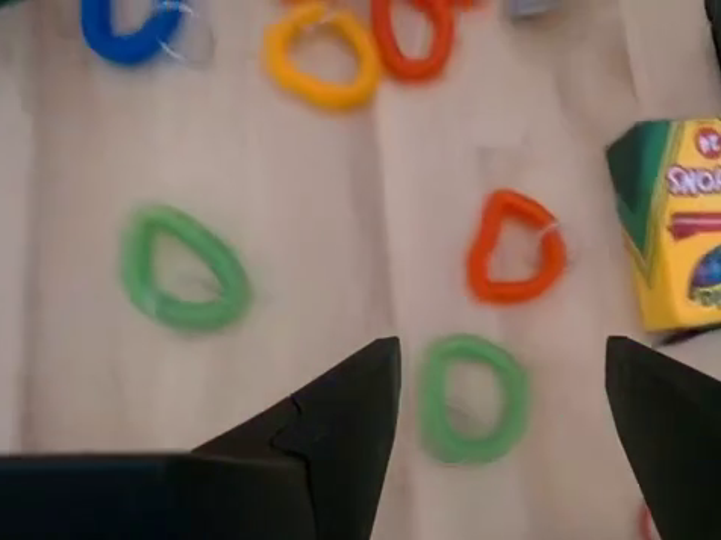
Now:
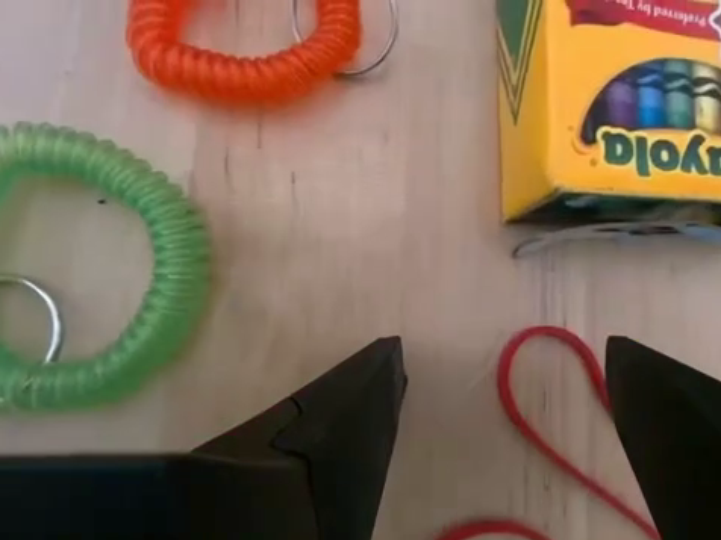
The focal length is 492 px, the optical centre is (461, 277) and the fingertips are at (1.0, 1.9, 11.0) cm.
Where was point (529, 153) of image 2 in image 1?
[662, 306]
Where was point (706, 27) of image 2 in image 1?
out of view
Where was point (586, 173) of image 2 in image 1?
[694, 314]
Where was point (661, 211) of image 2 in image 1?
out of view
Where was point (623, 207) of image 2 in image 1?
[712, 323]
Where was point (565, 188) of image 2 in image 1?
[687, 324]
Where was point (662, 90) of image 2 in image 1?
out of view
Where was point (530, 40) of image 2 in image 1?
[652, 250]
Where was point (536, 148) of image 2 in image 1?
[667, 305]
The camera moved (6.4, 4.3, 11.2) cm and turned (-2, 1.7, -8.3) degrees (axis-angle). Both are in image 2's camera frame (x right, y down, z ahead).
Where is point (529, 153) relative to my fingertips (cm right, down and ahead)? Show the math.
Same point in image 1: (662, 306)
Lens distortion: small
With the camera's turn undone = (662, 306) rotated by (2, -1.7, 8.3) degrees = (640, 316)
Disparity in y = 316 - 153 = 163 px
Pixels from centre = 316 - 277 = 39 px
Depth = (focal length * move down - pixels from centre * move ahead) / disparity = (492 * 4.3 - 39 * 11.2) / 163 = (2115.6 - 436.8) / 163 = 1678.8 / 163 = 10.3 cm
Right of the camera = (x - centre x) * depth / focal length = (529 - 461) * 10.3 / 492 = 1.4 cm
Down from the camera = (y - centre y) * depth / focal length = (153 - 277) * 10.3 / 492 = -2.6 cm
Offset = (right, down, depth) - fingertips = (1.4, -2.6, 10.3) - (1.0, 1.9, 11.0) = (0.4, -4.5, -0.7) cm
Would the fingertips close on that exact spot? no
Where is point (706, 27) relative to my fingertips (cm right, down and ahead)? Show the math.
Same point in image 1: out of view, so can't triangulate
Depth ~ 11.0 cm
Right of the camera = (x - centre x) * depth / focal length = (706 - 461) * 11.0 / 492 = 5.5 cm
Down from the camera = (y - centre y) * depth / focal length = (27 - 277) * 11.0 / 492 = -5.6 cm
Offset = (right, down, depth) - fingertips = (5.5, -5.6, 11.0) - (1.0, 1.9, 11.0) = (4.5, -7.5, 0.0) cm
Would the fingertips close on that exact spot? no
